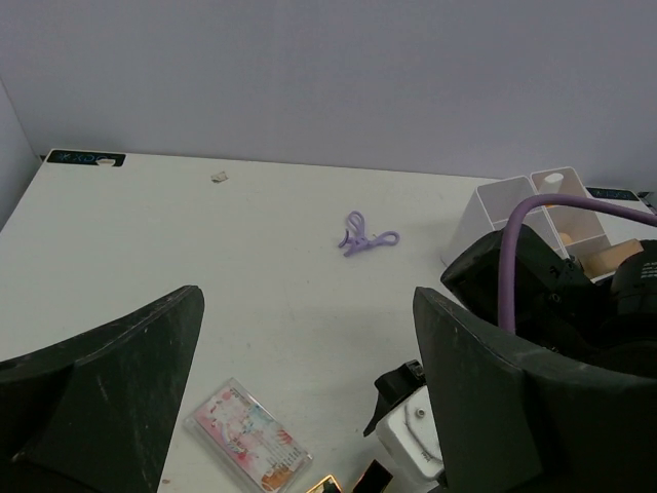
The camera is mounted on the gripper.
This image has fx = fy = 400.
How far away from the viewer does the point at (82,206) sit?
Its depth is about 56.9 centimetres.

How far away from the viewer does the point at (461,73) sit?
Its depth is about 61.4 centimetres.

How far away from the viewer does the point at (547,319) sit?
Its depth is about 25.3 centimetres.

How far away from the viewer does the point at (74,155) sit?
Its depth is about 63.9 centimetres.

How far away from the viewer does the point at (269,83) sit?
Its depth is about 60.2 centimetres.

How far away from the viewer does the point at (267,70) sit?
Its depth is about 58.5 centimetres.

